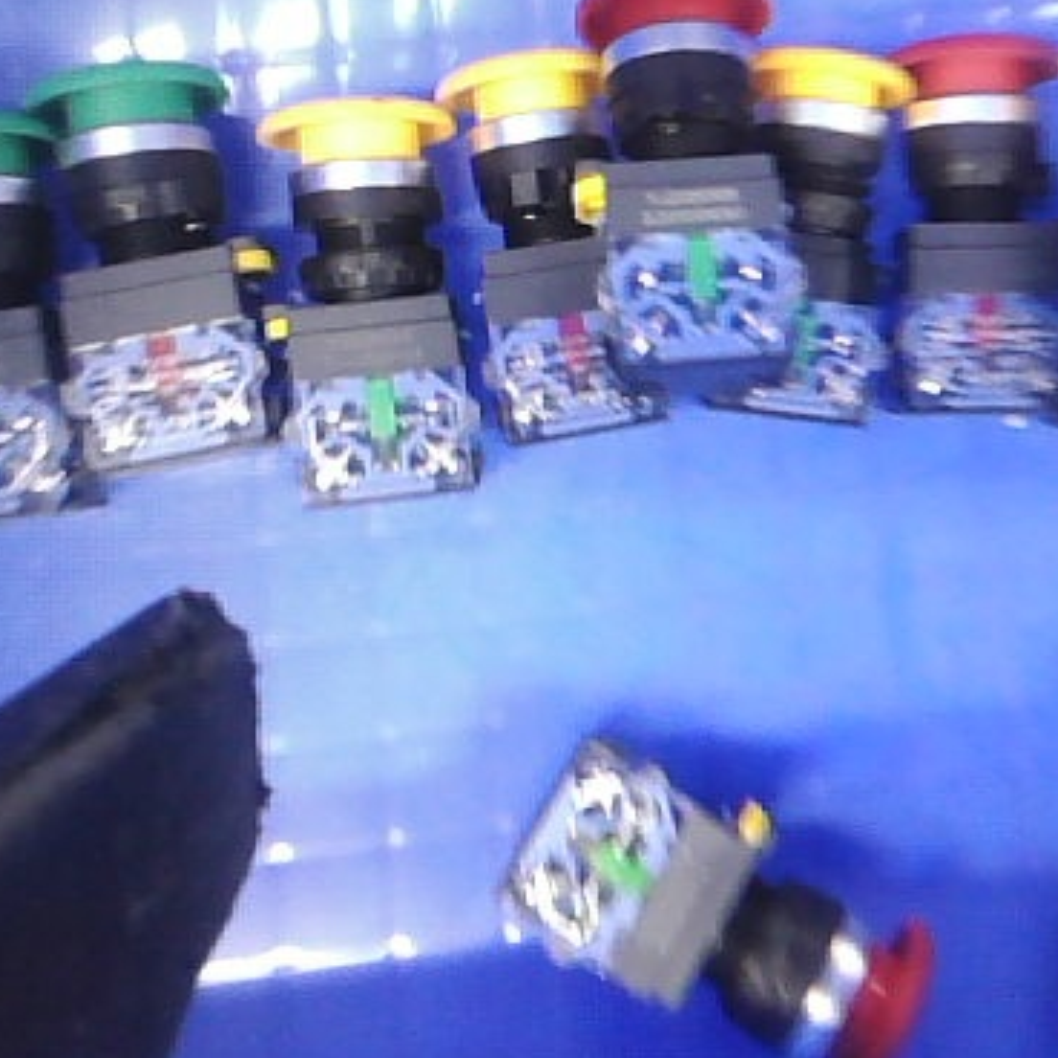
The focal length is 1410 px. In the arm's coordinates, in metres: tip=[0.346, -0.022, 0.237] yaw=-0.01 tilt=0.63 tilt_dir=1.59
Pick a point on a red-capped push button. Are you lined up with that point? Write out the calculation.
Red-capped push button: at (717, 904)
Where the gripper would land if lowered vertically: (702, 765)
Offset right in the picture ≈ 0.003 m
Offset up in the picture ≈ -0.024 m
Picture right, in the arm's axes = (cos(yaw), sin(yaw)) = (cos(-0.01), sin(-0.01)) = (1.000, -0.010)
Picture up, in the arm's axes = (-sin(yaw), cos(yaw)) = (0.010, 1.000)
Move = offset right · picture right + offset up · picture up = 0.003 · (1.000, -0.010) + (-0.024) · (0.010, 1.000) = (0.003, -0.024) m
New position = tip + move = (0.346, -0.022) + (0.003, -0.024) = (0.349, -0.046) m
Distance to move = √(0.003² + (-0.024)²) = 0.024 m
Lined up (within 0.02 m)? 0.024 ≥ 0.02, so no
